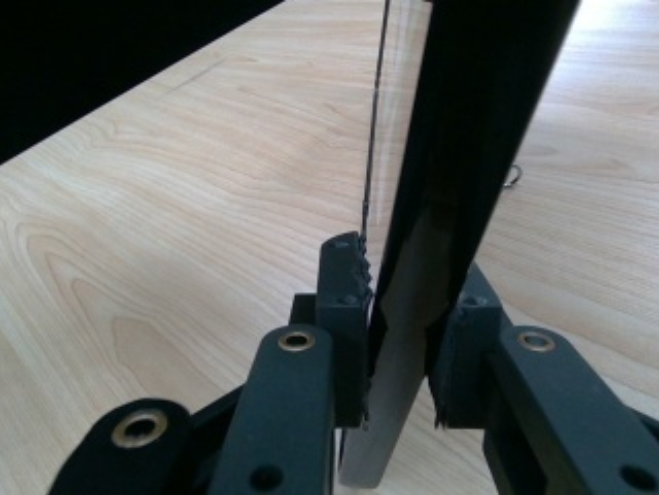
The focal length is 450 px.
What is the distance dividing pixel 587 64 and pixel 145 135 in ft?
1.24

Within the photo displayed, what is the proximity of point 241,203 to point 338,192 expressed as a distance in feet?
0.22

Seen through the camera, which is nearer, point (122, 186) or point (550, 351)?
point (550, 351)

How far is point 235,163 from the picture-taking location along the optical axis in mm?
340

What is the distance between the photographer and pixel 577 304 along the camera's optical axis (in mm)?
181

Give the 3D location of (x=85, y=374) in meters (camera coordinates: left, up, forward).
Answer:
(0.123, -0.064, 0.230)

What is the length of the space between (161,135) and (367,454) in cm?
38.0

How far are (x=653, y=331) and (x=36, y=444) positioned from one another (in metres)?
0.27

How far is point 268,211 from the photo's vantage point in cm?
28.6

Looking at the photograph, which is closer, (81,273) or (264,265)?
(264,265)

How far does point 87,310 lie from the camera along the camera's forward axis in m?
0.27

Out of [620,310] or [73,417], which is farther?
[73,417]

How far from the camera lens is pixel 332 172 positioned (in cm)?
29.9

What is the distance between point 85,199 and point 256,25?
34.6 centimetres

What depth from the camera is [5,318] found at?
0.926 ft

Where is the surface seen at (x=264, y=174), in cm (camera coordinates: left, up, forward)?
(4.6, 5.2, 32.0)

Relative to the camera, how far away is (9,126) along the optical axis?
33.91 inches

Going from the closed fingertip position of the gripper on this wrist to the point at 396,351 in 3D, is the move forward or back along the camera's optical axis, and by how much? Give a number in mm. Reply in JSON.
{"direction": "back", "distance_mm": 33}

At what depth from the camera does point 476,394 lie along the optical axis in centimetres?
7.8

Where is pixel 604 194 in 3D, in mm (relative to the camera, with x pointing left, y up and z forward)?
(-140, 27, 219)

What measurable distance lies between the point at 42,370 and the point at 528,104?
27.2cm

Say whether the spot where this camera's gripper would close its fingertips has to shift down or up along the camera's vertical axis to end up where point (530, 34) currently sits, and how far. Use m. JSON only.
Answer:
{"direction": "up", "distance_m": 0.029}

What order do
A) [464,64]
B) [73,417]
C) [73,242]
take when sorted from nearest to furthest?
[464,64]
[73,417]
[73,242]

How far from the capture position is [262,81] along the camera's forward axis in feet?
1.45

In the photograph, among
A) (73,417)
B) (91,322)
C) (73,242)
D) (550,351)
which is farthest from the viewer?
(73,242)

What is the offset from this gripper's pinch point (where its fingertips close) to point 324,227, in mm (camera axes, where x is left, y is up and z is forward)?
(17, 20, 149)

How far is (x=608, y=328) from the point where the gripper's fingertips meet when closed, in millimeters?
114
